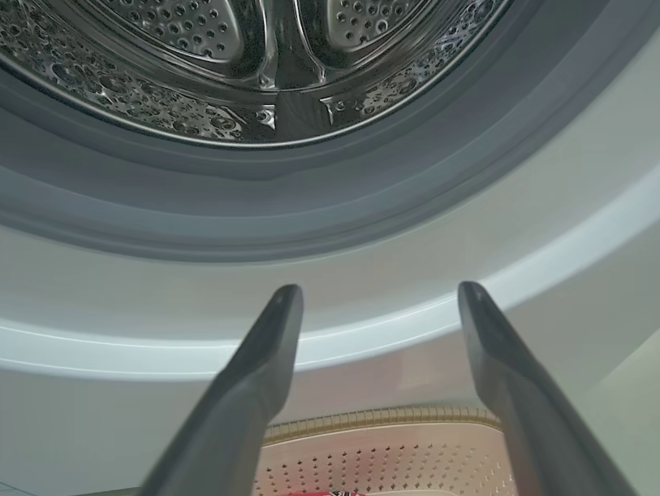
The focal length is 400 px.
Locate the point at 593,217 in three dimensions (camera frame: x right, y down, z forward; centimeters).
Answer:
(13.7, -1.6, 19.1)

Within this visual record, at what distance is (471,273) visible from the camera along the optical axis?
223 millimetres

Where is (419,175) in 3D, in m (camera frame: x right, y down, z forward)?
(0.043, -0.034, 0.184)

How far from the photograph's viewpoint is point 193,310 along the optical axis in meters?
0.212

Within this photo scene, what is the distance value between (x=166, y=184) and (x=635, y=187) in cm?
22.4

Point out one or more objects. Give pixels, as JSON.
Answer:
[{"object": "steel drum", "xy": [220, 31]}]

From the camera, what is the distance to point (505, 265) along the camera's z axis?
21.6 cm

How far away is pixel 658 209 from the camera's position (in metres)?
0.183

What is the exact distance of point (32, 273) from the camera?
18.9cm

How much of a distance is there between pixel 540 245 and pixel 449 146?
8.2 cm

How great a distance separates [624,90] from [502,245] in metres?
0.092

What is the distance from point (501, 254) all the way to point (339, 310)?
0.097m

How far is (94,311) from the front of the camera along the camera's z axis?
0.671 feet

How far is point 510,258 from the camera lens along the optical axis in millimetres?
214

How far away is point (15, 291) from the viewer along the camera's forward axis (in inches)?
7.59
